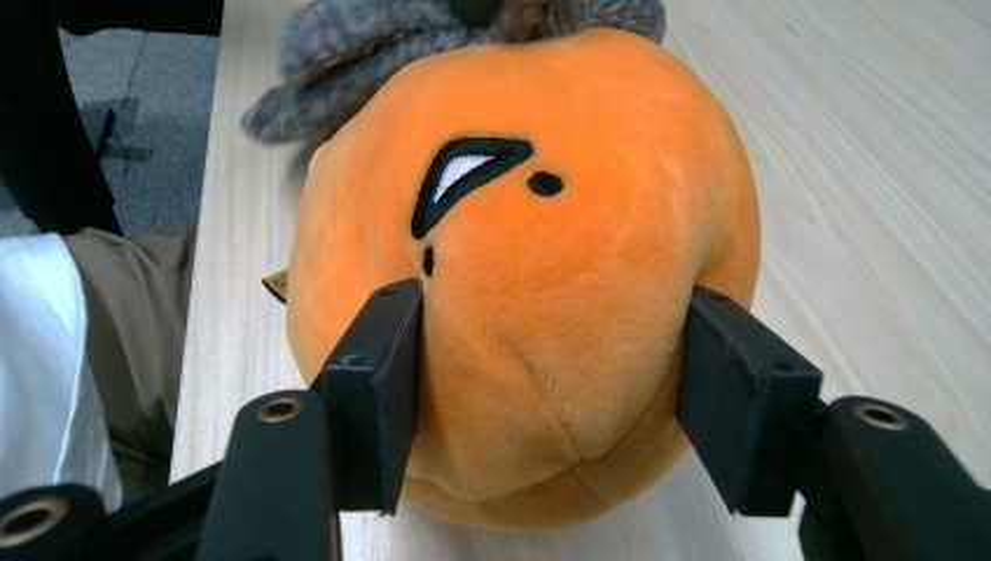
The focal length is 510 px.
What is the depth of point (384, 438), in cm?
6.8
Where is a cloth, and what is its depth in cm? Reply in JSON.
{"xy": [52, 426], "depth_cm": 21.7}
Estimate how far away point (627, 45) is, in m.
0.105
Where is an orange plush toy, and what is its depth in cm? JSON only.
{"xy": [531, 181], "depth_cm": 8.6}
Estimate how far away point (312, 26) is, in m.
0.169
